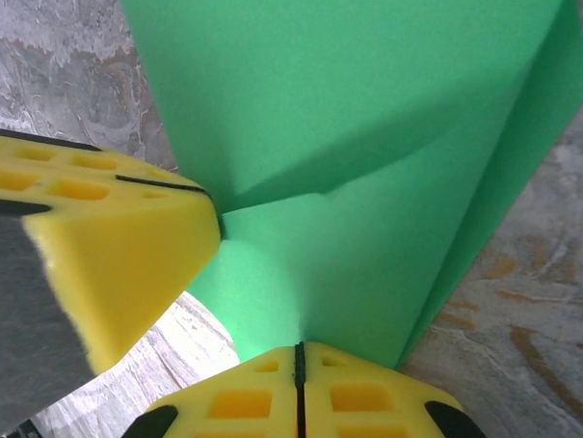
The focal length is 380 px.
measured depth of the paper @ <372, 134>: 6.9cm.
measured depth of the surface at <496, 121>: 5.6cm.
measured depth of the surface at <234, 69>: 8.8cm.
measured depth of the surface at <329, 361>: 8.1cm.
